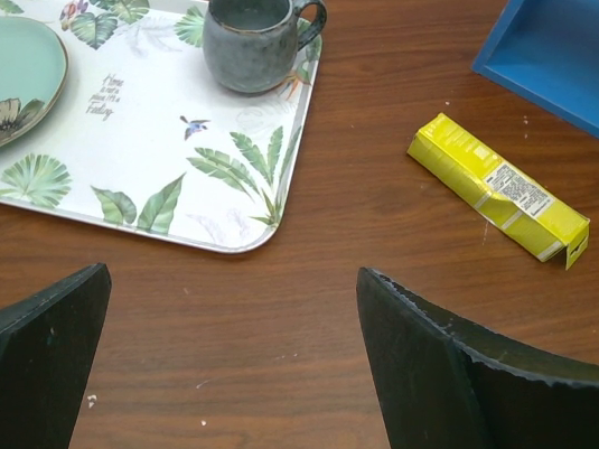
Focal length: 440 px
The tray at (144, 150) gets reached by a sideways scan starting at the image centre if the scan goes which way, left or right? Left
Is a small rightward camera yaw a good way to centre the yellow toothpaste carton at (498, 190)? Yes
